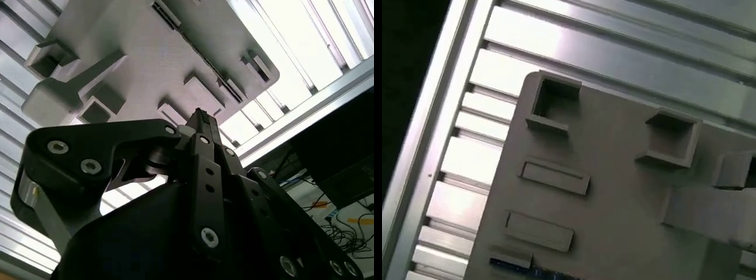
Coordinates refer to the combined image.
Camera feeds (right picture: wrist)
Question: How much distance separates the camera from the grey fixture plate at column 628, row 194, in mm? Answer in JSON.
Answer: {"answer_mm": 292}

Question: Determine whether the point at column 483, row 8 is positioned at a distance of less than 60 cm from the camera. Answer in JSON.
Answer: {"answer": true}

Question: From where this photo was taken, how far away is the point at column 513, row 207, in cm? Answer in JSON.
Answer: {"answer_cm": 28}

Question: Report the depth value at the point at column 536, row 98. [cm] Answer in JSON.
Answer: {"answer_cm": 26}

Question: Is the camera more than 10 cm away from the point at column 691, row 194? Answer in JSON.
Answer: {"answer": true}

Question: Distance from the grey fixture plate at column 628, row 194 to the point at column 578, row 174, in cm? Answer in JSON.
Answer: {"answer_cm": 5}

